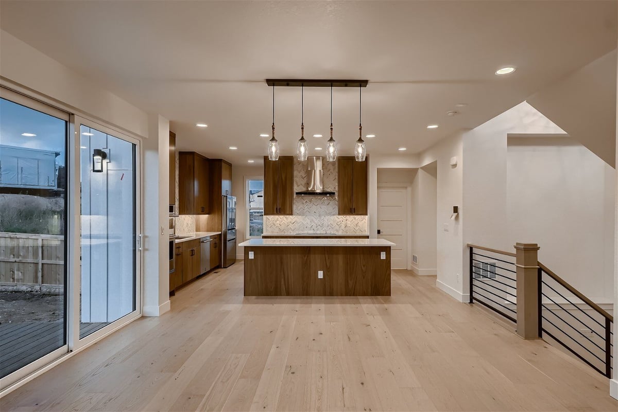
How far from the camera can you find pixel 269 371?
8.77 ft

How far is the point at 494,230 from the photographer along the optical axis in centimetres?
495

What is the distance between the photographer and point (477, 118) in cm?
432

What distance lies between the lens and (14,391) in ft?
7.82

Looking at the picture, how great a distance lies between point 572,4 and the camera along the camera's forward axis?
6.31 feet

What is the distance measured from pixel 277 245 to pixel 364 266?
1.47m

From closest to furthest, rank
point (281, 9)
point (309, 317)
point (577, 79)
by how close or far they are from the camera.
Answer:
point (281, 9), point (577, 79), point (309, 317)

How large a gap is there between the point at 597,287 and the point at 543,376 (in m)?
4.29

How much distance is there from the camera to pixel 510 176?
5.59 meters

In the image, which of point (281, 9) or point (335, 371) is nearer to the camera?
point (281, 9)

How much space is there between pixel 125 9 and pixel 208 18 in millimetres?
497

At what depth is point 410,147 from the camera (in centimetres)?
639

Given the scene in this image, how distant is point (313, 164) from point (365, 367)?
201 inches

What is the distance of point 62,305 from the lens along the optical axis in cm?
296

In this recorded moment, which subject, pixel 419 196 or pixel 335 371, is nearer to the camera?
pixel 335 371

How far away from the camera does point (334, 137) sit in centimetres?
557

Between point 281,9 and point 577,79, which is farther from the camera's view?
point 577,79

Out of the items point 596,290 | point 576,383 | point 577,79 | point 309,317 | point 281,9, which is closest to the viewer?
point 281,9

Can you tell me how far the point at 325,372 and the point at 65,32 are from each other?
324cm

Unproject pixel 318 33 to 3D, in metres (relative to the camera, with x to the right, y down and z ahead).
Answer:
(0.07, -1.23, 2.27)

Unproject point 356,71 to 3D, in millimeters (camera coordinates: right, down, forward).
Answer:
(429, -1211, 2873)

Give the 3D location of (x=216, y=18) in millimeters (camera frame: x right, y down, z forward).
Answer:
(-610, -1233, 2092)

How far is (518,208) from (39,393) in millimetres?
6659
